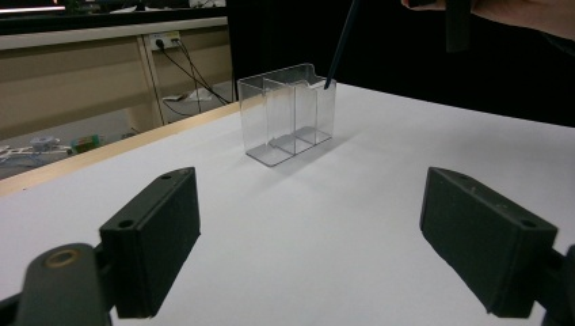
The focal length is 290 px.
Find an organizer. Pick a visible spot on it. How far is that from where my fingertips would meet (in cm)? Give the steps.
Where the fingertips would meet: pixel (314, 179), depth ≈ 11.2 cm
Organizer: pixel (288, 112), depth ≈ 35.5 cm
Ahead = object depth − fingertip depth = 35.5 − 11.2 = 24.3 cm
Right of the fingertips ≈ -0.8 cm
Down from the fingertips ≈ -6.6 cm
Total distance = √(ahead² + right² + down²) = √(24.3² + (-0.8)² + (-6.6)²) = 25.2 cm
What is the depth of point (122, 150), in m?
0.466
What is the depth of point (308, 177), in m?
0.355
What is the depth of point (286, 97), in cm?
34.2
